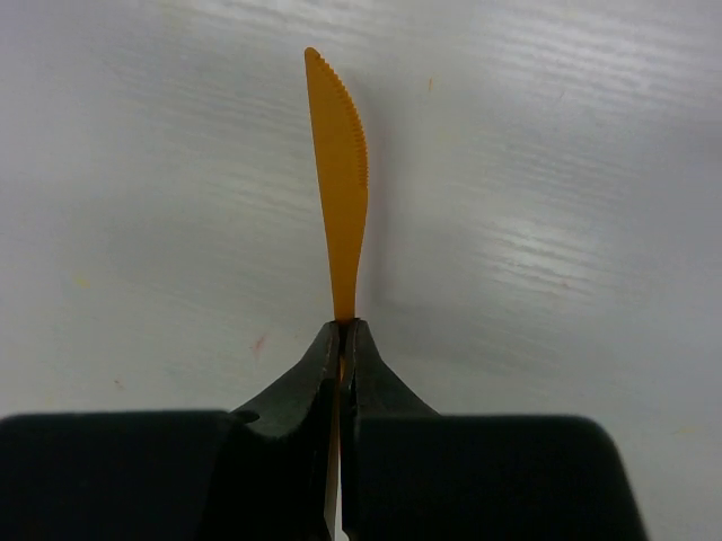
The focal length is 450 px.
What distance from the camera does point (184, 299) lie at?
6.96 inches

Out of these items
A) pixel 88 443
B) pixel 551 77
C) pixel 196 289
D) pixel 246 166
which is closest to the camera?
pixel 88 443

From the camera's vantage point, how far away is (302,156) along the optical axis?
0.486ft

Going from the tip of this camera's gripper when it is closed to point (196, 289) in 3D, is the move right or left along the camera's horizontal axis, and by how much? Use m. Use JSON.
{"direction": "left", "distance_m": 0.060}

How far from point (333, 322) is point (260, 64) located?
8.4cm

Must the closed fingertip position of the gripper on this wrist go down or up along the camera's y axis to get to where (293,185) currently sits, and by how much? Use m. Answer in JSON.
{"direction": "up", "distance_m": 0.049}

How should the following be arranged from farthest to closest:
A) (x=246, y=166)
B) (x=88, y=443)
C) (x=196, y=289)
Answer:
(x=196, y=289), (x=246, y=166), (x=88, y=443)

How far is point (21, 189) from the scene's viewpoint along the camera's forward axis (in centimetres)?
16.5

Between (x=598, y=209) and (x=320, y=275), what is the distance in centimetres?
9.7

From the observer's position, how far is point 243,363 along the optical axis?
7.33 inches

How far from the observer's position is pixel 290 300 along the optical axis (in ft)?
0.562

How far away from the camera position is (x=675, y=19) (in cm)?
12.1

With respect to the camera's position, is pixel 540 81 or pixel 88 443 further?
pixel 540 81

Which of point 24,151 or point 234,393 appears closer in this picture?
point 24,151

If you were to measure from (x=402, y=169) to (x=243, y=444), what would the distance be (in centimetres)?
12.2

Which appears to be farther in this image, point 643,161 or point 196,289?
point 196,289

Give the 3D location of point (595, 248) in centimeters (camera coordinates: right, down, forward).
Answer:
(7.8, -0.8, 14.9)

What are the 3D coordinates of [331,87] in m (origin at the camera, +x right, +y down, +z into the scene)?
(-0.008, -0.048, 0.113)

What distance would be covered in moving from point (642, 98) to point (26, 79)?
19.6cm

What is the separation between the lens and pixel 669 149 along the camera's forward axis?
13.4 centimetres

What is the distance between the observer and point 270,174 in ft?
0.498

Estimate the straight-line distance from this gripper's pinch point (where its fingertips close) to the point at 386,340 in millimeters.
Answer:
29

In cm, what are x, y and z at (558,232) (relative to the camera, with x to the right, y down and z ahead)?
(6.5, -1.4, 14.8)

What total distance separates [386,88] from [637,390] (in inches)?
5.72

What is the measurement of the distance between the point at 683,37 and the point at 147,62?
0.159 m

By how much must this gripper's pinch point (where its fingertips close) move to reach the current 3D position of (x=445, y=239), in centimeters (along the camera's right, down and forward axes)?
(3.3, -3.1, 0.5)

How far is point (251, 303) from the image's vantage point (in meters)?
0.174
